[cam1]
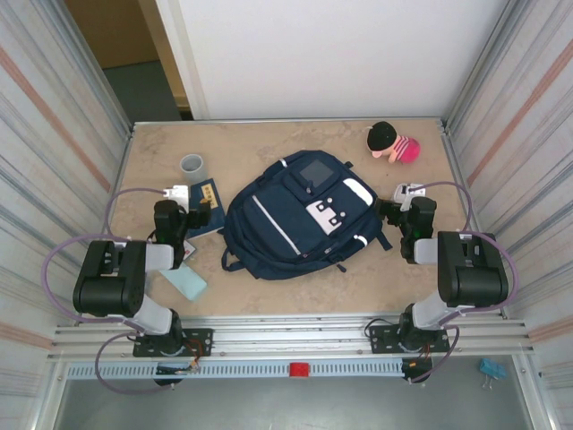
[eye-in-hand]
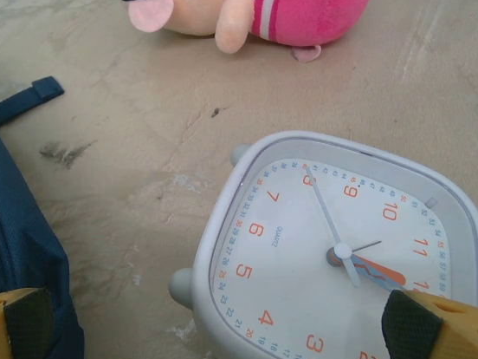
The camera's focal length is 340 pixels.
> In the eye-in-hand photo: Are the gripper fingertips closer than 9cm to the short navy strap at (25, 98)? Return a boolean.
False
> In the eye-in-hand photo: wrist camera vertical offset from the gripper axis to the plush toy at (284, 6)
Up 8.0cm
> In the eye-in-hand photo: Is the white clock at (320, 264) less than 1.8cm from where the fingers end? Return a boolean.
False
